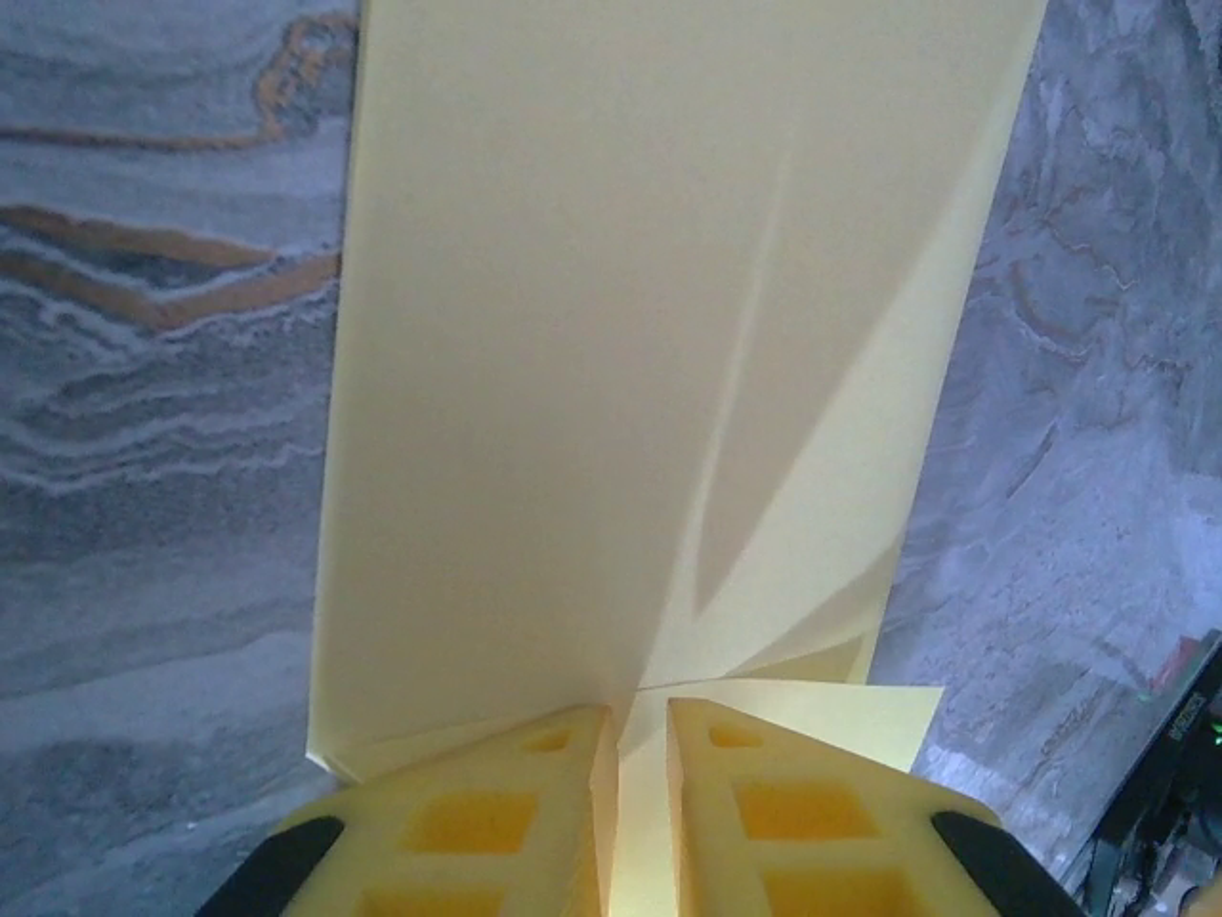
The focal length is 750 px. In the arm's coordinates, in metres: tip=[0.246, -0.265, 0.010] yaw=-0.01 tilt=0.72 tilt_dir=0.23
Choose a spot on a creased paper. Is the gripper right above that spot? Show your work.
Creased paper: at (629, 344)
Going straight down, the gripper lands at: (619, 732)
Offset right in the picture ≈ 0.001 m
Offset up in the picture ≈ 0.049 m
Picture right, in the arm's axes = (cos(yaw), sin(yaw)) = (cos(-0.01), sin(-0.01)) = (1.000, -0.010)
Picture up, in the arm's axes = (-sin(yaw), cos(yaw)) = (0.010, 1.000)
Move = offset right × picture right + offset up × picture up = 0.001 × (1.000, -0.010) + 0.049 × (0.010, 1.000) = (0.001, 0.049) m
Target = tip + move = (0.246, -0.265) + (0.001, 0.049) = (0.247, -0.216) m
Length of the move = √(0.001² + 0.049²) = 0.049 m
Lined up (within 0.02 m)? 0.049 ≥ 0.02, so no
